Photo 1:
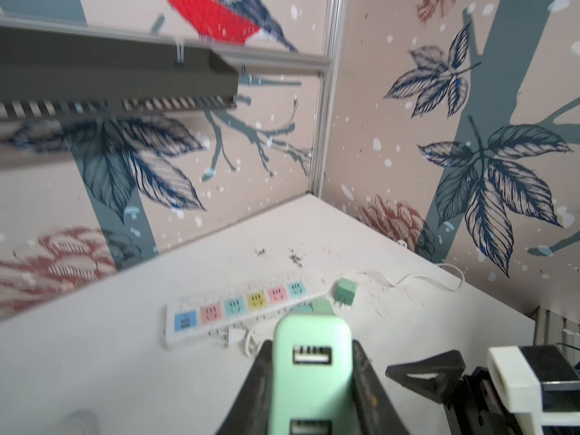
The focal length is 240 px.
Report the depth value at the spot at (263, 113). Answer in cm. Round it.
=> 71 centimetres
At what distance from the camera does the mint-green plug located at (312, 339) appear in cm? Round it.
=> 8 centimetres
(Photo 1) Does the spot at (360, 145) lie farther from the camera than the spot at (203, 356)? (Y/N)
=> Y
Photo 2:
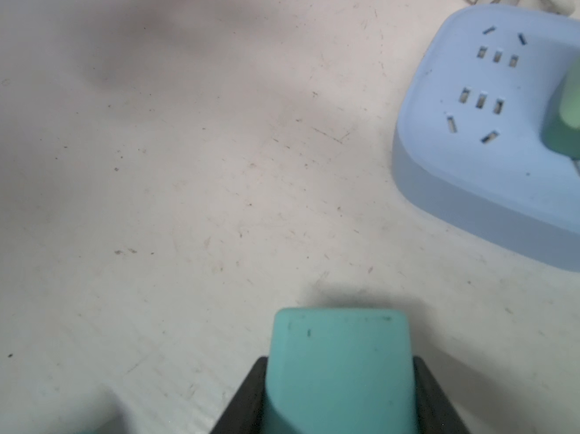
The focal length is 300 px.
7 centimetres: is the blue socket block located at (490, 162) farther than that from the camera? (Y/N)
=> Y
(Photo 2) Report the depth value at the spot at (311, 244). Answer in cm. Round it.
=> 13 centimetres
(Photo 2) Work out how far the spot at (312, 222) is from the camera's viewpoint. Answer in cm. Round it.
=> 13 centimetres
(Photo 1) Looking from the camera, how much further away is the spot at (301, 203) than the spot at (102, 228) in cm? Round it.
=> 31 centimetres
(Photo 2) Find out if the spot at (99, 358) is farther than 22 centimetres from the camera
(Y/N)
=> N
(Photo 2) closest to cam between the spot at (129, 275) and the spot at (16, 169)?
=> The spot at (129, 275)
